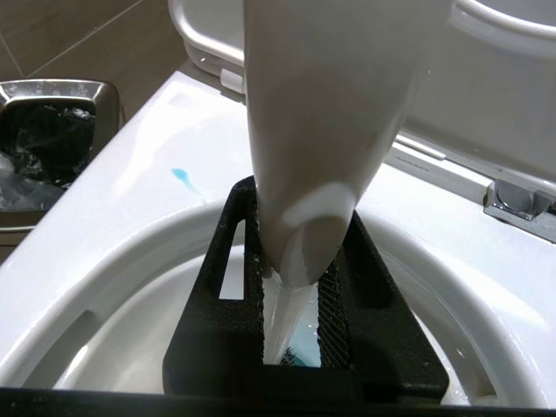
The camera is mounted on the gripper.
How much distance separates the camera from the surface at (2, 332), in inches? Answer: 7.6 in
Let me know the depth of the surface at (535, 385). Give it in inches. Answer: 8.5 in
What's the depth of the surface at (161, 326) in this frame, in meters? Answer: 0.296 m
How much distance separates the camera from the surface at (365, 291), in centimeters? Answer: 8.8 cm
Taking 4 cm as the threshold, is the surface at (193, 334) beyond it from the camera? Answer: yes
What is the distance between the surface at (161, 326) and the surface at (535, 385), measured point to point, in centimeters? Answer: 25.2 cm
